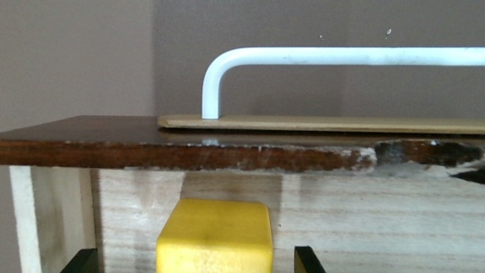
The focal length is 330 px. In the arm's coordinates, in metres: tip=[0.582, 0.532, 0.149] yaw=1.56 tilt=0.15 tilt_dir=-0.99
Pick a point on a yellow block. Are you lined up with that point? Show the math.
Yellow block: pixel (214, 269)
Going straight down, the gripper lands at: (196, 253)
Gap right in the picture ≈ 0.012 m
Gap up in the picture ≈ 0.008 m, after correcting for the viewing angle (in raw pixels, the point is below the landing spot)
Picture right, in the arm's axes = (cos(yaw), sin(yaw)) = (cos(1.56), sin(1.56)) = (0.011, 1.000)
Picture up, in the arm's axes = (-sin(yaw), cos(yaw)) = (-1.000, 0.011)
Move = gap right × picture right + gap up × picture up = 0.012 × (0.011, 1.000) + 0.008 × (-1.000, 0.011) = (-0.008, 0.012) m
Goal = tip + move = (0.582, 0.532) + (-0.008, 0.012) = (0.574, 0.544) m
Length of the move = √((-0.008)² + 0.012²) = 0.014 m
Lined up (within 0.02 m)? 0.014 < 0.02, so yes
